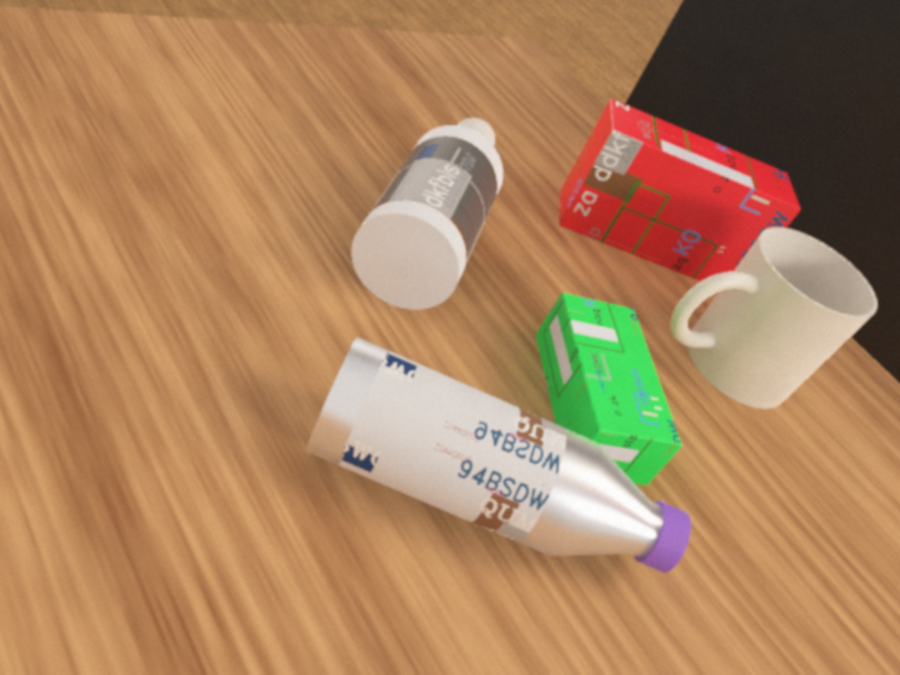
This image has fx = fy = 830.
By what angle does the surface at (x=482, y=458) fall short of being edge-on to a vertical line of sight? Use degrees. 47°.
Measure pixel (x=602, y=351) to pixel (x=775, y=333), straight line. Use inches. 4.7 inches.
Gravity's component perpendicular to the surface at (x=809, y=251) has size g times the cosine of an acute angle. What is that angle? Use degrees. 88°.
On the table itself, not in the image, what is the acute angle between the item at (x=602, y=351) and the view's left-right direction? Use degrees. 85°.
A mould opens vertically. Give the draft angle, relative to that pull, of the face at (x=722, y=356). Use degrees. 2°.
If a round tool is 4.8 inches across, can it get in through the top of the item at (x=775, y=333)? No.
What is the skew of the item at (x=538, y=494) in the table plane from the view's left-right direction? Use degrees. 13°.
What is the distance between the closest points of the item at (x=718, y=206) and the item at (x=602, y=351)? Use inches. 4.7 inches.
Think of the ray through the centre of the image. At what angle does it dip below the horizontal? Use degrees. 40°.
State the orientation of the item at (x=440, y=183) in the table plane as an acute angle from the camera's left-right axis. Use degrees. 74°.
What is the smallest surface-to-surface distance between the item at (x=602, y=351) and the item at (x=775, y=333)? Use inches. 1.0 inches.
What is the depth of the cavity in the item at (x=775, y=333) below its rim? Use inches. 3.3 inches.
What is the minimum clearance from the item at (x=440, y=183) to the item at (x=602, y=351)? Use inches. 2.2 inches.
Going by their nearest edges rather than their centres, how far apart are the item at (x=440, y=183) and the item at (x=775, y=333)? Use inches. 5.0 inches.
